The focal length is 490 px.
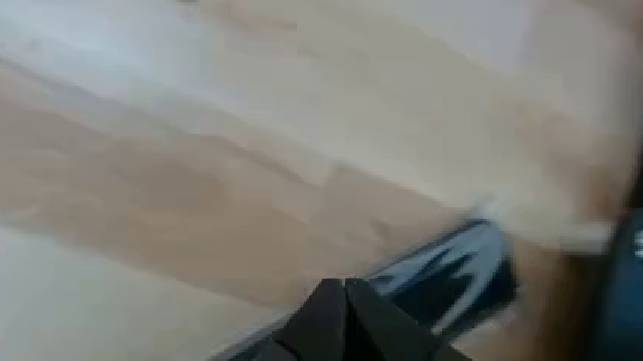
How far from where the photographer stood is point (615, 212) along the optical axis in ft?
0.542

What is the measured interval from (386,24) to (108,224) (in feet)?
0.302

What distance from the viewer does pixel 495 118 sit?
15.2 cm

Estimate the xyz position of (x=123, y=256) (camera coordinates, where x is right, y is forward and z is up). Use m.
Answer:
(-0.049, 0.117, -0.019)

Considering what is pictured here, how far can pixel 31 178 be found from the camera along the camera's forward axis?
0.365 feet

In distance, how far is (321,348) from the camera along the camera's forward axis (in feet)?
0.231

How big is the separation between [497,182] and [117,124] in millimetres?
109

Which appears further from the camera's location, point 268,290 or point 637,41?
point 637,41

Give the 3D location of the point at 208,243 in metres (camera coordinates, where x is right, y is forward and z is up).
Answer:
(-0.029, 0.123, -0.016)

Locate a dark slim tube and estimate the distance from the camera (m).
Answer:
(456, 281), 0.143 m

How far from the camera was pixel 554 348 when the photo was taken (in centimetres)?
15.6

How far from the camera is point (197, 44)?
0.125m

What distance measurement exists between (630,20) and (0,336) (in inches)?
8.17

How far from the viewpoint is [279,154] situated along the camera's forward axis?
0.131m

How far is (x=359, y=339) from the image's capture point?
8.3 cm

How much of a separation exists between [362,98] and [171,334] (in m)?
0.081

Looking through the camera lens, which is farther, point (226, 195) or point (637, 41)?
point (637, 41)
